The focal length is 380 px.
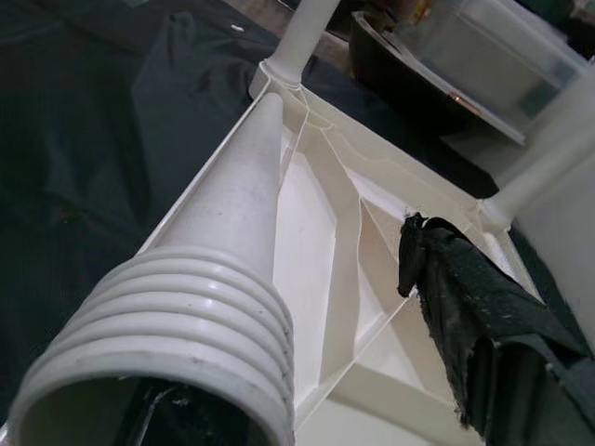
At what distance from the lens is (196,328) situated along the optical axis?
0.208ft

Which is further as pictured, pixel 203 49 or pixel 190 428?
pixel 203 49

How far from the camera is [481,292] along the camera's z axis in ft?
0.227

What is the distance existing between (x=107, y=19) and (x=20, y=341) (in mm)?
275

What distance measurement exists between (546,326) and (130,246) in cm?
18.4

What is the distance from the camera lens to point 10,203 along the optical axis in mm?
167

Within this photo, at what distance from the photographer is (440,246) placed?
0.086 m

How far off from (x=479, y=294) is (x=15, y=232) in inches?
7.05

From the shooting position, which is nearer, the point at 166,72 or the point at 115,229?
the point at 115,229

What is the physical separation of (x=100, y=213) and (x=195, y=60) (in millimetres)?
231

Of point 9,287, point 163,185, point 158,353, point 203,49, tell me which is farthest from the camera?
point 203,49

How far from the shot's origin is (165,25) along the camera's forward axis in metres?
0.372

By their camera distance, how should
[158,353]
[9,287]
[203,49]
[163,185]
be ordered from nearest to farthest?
[158,353] → [9,287] → [163,185] → [203,49]

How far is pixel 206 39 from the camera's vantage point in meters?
0.414

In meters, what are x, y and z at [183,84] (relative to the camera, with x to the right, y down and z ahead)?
(-0.100, -0.118, 0.327)

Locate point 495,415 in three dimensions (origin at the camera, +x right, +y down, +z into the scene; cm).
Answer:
(3.4, 3.4, 6.4)

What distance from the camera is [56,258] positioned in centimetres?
16.5

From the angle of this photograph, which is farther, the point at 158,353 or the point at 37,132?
the point at 37,132

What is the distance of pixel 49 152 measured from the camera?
19.7 cm

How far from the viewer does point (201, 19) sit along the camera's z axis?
440 mm

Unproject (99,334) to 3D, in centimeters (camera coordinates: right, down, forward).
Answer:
(-3.3, 1.9, 6.2)

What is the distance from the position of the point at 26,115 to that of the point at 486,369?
0.238 metres
